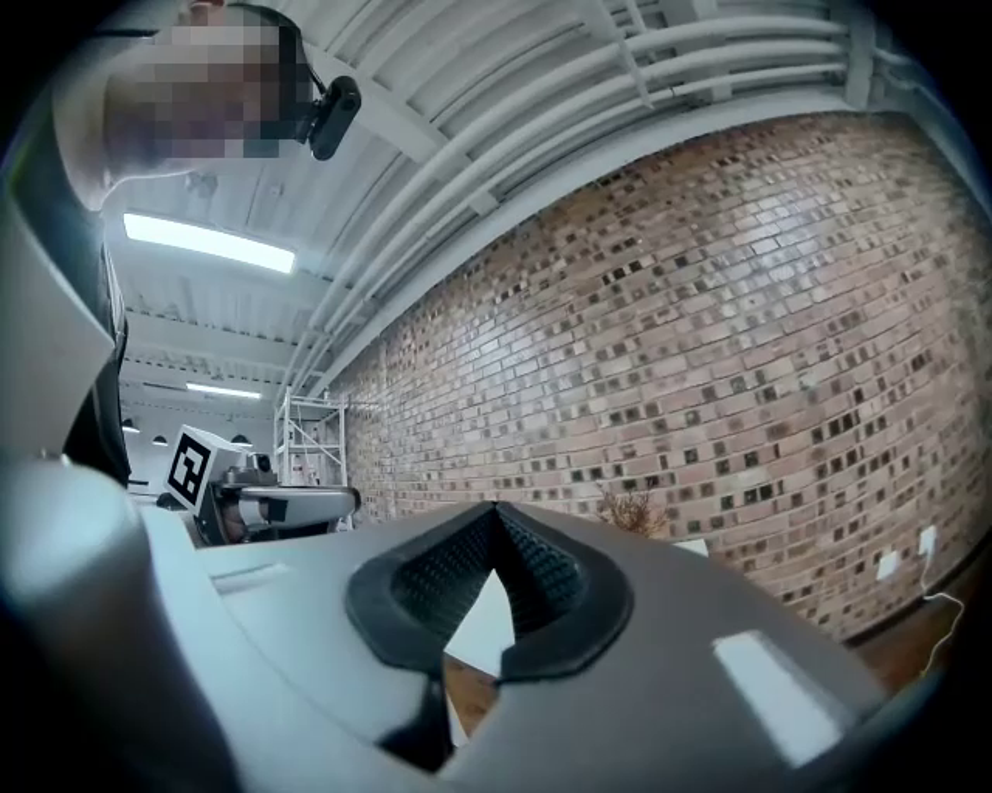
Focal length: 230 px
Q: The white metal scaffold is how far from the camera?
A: 244.0 centimetres.
